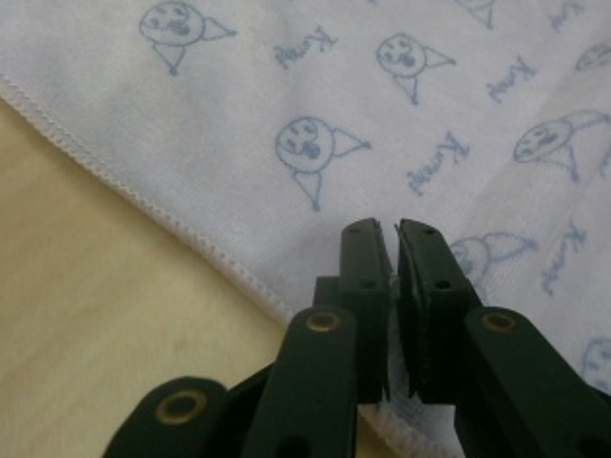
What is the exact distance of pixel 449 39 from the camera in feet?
0.587

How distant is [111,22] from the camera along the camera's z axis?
0.506ft

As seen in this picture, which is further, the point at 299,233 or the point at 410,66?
the point at 410,66

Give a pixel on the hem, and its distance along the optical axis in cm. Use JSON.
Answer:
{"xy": [158, 210], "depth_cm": 11.6}

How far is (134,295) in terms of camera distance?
0.130m

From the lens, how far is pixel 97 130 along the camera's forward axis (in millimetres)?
130

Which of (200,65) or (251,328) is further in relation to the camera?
(200,65)

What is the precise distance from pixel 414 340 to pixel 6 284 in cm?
11.7

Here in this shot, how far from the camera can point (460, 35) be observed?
0.181 metres

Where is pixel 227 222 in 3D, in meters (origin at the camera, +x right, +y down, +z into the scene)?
(-0.022, -0.002, 0.122)

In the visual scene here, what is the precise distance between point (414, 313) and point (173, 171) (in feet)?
0.274

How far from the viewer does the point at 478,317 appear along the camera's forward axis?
68mm

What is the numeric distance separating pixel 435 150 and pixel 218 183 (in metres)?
0.080

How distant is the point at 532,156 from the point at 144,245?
13.9cm

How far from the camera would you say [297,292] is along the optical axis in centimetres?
11.4

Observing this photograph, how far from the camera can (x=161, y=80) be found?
144mm

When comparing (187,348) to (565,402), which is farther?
(187,348)

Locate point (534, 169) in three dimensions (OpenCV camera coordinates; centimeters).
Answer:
(8.4, -2.2, 14.6)
